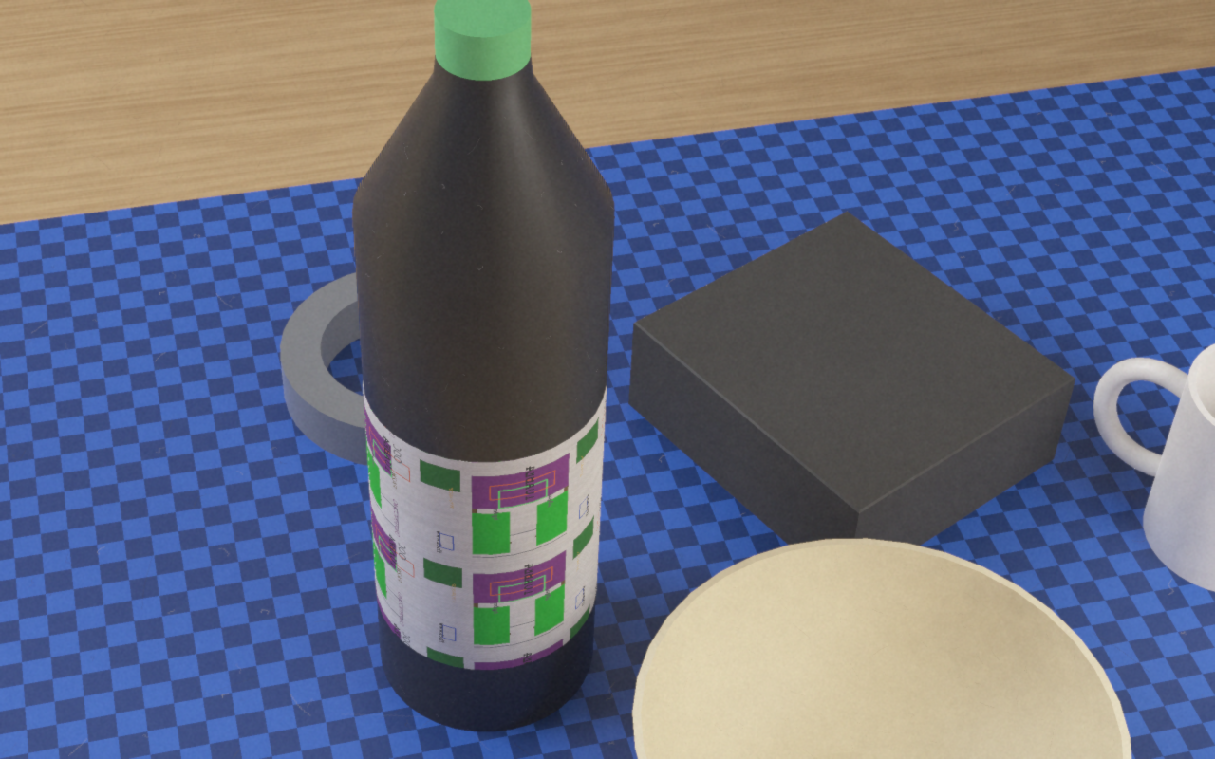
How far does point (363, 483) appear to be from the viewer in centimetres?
91.0

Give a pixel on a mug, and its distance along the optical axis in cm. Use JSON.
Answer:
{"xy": [1181, 464], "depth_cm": 86.0}

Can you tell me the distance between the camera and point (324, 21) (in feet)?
7.484

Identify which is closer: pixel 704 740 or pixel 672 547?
pixel 704 740

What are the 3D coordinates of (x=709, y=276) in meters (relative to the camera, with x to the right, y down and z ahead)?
(0.051, -0.051, 1.020)

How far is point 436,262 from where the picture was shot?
653 mm

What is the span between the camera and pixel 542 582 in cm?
76.0

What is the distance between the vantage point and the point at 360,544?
88.4 cm

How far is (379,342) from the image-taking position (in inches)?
27.20

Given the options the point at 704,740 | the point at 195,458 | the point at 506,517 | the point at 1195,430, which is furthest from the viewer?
the point at 195,458

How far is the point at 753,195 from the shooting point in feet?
3.502

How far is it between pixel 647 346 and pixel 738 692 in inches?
7.10

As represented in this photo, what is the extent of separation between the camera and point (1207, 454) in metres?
0.841

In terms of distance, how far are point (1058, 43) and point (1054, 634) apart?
64.38 inches

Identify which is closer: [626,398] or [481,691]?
[481,691]

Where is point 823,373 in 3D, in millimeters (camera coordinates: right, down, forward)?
(95, -3, 895)

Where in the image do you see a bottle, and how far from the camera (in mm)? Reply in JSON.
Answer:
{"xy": [484, 381], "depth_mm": 680}

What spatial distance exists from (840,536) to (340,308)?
264mm

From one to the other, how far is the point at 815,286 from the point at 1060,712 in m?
0.246
